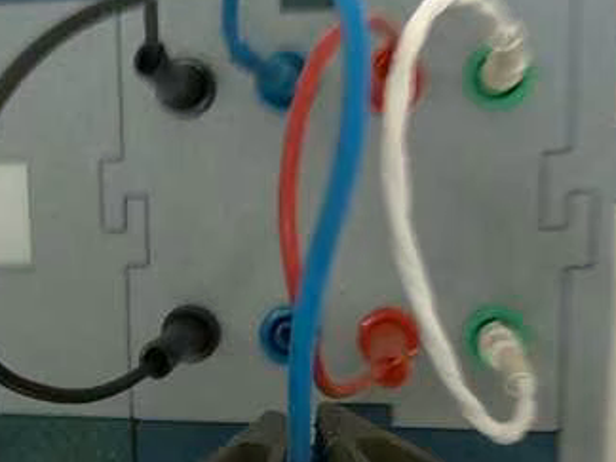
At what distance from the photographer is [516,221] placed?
0.181 m

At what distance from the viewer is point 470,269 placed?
18.2 centimetres

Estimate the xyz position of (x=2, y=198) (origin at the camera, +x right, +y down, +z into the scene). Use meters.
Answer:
(-0.074, -0.008, 0.193)

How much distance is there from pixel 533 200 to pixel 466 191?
14mm

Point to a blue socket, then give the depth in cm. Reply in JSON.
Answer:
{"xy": [278, 75], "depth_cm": 18.0}

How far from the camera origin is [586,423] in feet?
0.597

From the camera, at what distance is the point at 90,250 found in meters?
0.191

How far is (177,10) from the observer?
18.5 cm

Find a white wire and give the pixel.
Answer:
(404,217)

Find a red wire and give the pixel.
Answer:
[289,200]

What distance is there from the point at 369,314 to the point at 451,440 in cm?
3.5

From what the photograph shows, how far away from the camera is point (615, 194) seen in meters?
0.178

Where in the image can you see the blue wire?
[339, 160]

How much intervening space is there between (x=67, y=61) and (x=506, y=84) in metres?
0.099

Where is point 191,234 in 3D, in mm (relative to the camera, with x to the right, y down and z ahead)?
(-27, 1, 188)

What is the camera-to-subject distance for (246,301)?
0.616 feet

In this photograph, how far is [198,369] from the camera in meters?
0.190
